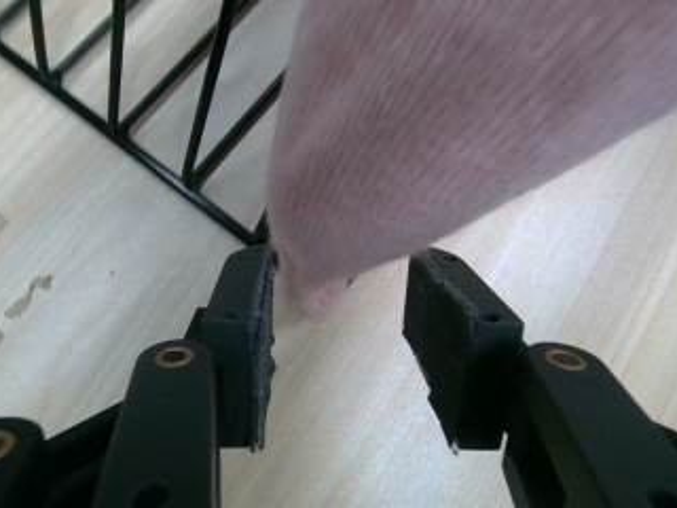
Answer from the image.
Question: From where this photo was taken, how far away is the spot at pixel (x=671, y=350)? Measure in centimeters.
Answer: approx. 18.0 cm

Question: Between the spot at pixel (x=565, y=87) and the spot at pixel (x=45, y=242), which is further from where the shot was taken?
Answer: the spot at pixel (x=45, y=242)

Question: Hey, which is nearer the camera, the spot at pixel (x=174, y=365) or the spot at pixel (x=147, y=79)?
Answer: the spot at pixel (x=174, y=365)

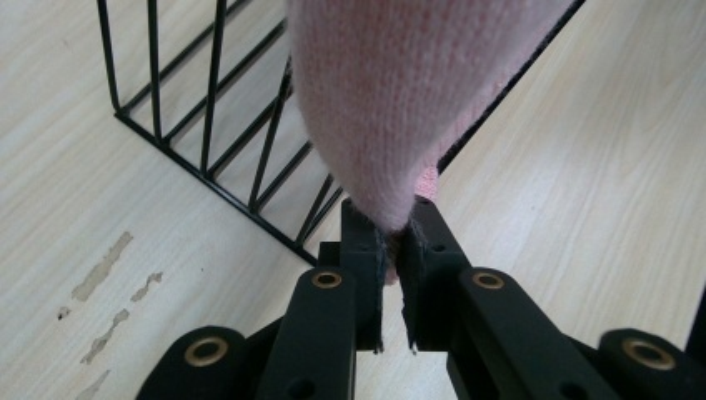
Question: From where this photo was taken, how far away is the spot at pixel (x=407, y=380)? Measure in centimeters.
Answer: approx. 18.6 cm

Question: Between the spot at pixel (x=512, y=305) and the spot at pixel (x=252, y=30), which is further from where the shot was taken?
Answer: the spot at pixel (x=252, y=30)

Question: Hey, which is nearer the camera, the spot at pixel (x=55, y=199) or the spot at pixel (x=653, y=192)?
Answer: the spot at pixel (x=55, y=199)

